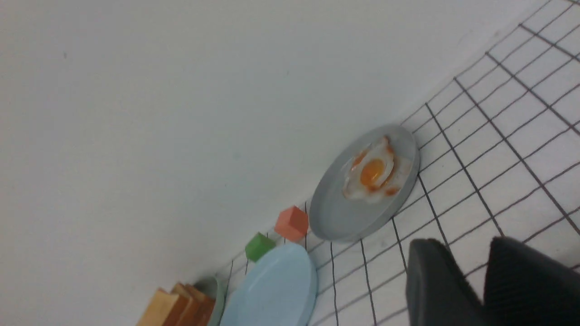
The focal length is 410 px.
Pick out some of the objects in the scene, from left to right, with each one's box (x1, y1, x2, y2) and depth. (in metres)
gray-green bowl: [193, 276, 225, 326], 0.705 m
light blue plate: [221, 244, 317, 326], 0.561 m
green block: [245, 232, 276, 262], 0.620 m
red block: [274, 206, 309, 243], 0.598 m
gray plate: [309, 125, 420, 242], 0.573 m
fried egg: [343, 136, 408, 203], 0.519 m

